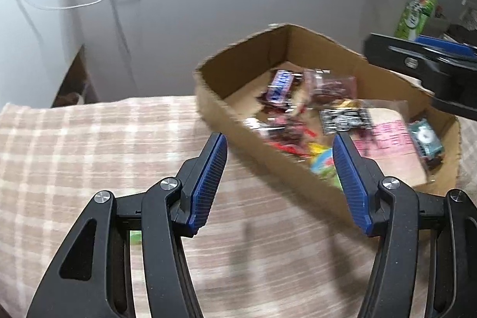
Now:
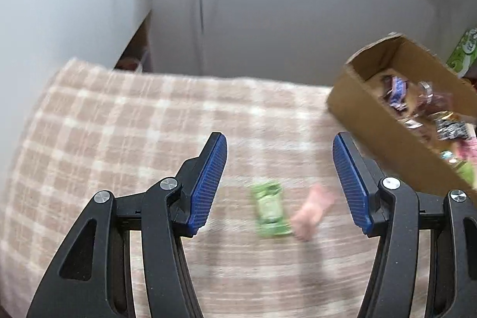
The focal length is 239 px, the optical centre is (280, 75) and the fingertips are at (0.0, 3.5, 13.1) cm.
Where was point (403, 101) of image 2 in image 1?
[288, 96]
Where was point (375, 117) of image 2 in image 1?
[228, 122]
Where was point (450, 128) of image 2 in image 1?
[339, 119]
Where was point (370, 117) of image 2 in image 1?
[224, 122]
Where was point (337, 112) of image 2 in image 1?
[207, 119]
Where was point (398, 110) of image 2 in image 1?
[278, 107]
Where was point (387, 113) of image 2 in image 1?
[231, 117]
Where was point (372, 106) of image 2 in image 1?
[219, 111]
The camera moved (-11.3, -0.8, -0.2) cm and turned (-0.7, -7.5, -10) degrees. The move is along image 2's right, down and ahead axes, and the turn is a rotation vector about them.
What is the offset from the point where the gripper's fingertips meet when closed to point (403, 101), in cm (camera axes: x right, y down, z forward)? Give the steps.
Match in image 1: (288, 96)
Lens distortion: too large to triangulate
Depth by eye: about 26.9 cm
Right of the camera: about 15.4 cm
Down from the camera: about 3.2 cm
From the fingertips = (right, down, depth) - fingertips = (15.4, 3.2, 26.9) - (0.0, 3.5, 13.1) = (15.4, -0.3, 13.8) cm
Between the fingers? no
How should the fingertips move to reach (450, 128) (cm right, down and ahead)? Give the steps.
Match in image 1: (339, 119)
Lens distortion: too large to triangulate
Depth by eye: about 21.2 cm
Right of the camera: about 18.8 cm
Down from the camera: about 5.9 cm
From the fingertips = (right, down, depth) - fingertips = (18.8, 5.9, 21.2) - (0.0, 3.5, 13.1) = (18.8, 2.4, 8.1) cm
Between the fingers? no
